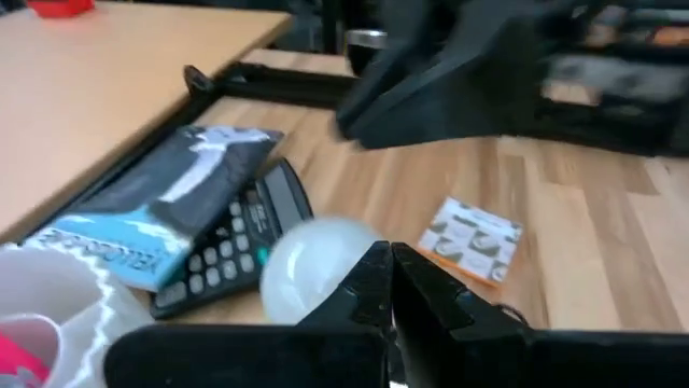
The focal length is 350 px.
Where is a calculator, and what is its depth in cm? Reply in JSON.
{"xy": [269, 208], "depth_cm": 30.8}
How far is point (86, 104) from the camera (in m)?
0.53
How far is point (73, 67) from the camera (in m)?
0.64
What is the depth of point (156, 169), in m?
0.37
